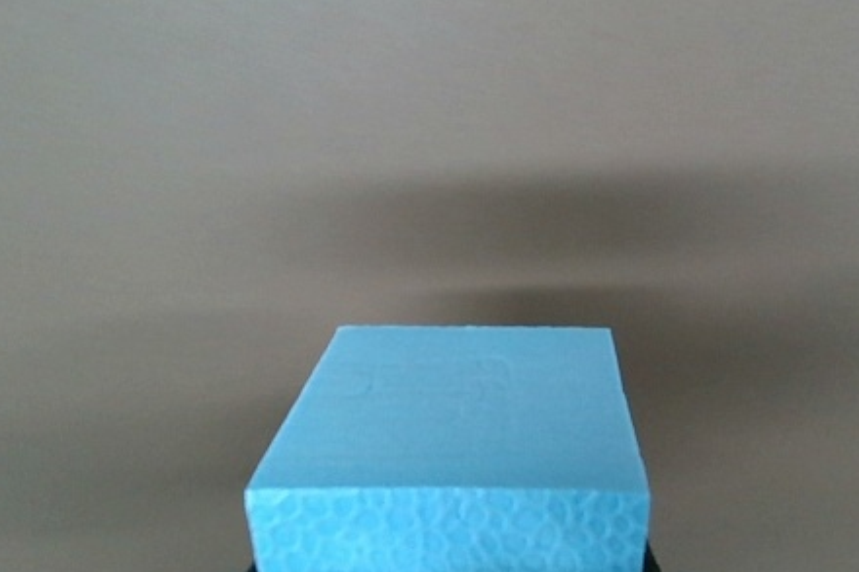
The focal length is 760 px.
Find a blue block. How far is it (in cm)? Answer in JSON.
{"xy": [449, 502], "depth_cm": 11.7}
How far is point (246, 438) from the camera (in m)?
0.279
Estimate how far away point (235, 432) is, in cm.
27.8
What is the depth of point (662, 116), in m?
0.265
